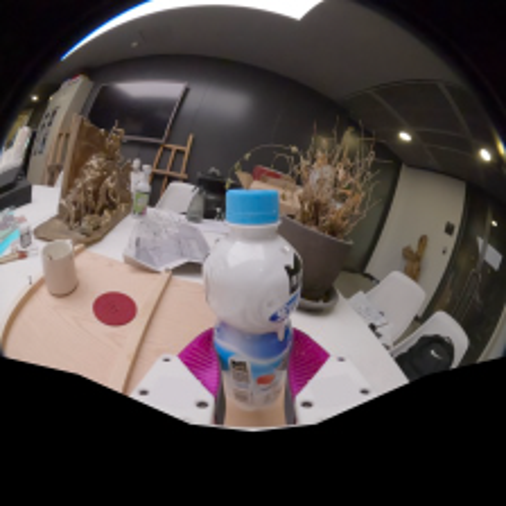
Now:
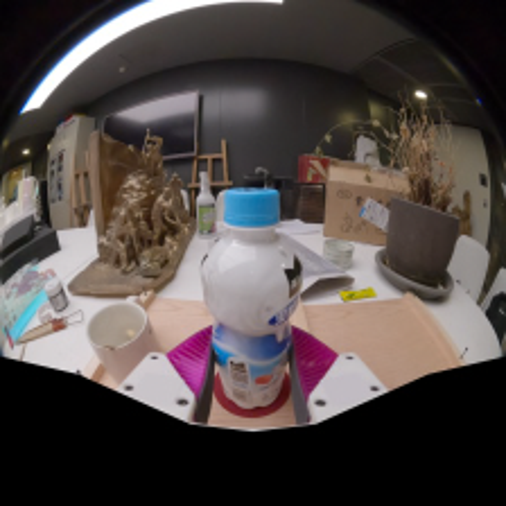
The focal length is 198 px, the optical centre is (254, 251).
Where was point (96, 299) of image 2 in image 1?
[48, 241]
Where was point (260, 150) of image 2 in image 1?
[222, 152]
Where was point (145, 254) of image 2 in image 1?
[86, 218]
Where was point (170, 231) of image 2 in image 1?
[110, 206]
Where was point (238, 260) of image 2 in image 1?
moved
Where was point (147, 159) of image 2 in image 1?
[109, 145]
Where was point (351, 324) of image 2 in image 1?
[201, 298]
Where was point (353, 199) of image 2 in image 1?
hidden
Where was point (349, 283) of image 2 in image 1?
hidden
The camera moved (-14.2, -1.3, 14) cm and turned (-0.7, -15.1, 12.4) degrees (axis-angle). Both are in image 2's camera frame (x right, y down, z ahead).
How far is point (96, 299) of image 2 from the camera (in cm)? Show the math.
Same point in image 1: (48, 241)
Lens distortion: too large to triangulate
Depth by eye ~ 31.1 cm
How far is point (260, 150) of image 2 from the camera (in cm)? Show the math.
Same point in image 1: (222, 152)
Lens distortion: too large to triangulate
Depth by eye ~ 209.4 cm
